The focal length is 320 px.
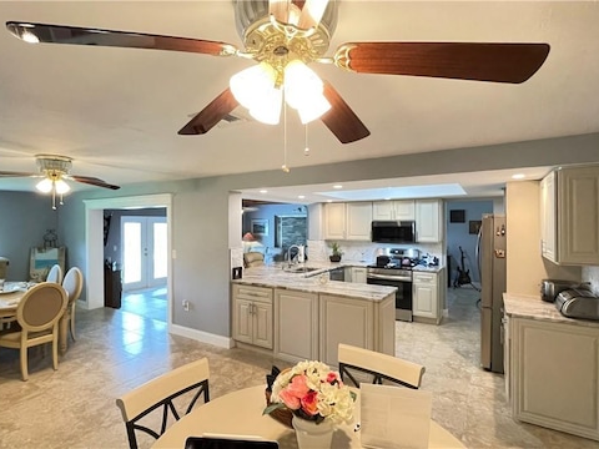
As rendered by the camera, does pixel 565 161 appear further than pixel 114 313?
No

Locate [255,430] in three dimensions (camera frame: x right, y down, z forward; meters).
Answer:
(-0.19, 0.88, 1.37)

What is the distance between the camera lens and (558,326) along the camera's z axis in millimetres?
2537

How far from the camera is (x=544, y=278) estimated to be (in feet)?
10.9

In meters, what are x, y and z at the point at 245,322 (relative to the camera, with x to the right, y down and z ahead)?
(-0.70, 1.23, 4.02)

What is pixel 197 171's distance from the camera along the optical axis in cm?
389

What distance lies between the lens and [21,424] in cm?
242

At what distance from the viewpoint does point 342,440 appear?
132cm

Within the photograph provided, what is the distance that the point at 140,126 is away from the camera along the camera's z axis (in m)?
2.09

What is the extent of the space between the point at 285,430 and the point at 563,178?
2.65 meters

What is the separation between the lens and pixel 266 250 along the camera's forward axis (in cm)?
796

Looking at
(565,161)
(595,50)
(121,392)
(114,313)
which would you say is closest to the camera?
(595,50)

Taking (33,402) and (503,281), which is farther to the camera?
(503,281)

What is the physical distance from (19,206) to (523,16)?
7.75m

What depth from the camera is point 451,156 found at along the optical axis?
2839 mm

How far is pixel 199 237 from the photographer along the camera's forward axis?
14.3ft

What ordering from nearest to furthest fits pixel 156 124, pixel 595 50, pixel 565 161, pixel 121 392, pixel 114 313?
pixel 595 50 → pixel 156 124 → pixel 565 161 → pixel 121 392 → pixel 114 313

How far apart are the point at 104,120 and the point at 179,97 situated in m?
0.69

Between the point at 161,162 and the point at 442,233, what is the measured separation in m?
4.45

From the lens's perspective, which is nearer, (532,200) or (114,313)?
(532,200)

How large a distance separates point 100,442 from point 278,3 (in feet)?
9.70

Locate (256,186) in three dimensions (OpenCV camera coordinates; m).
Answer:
(-0.54, -0.46, 3.89)

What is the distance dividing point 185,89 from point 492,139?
223cm
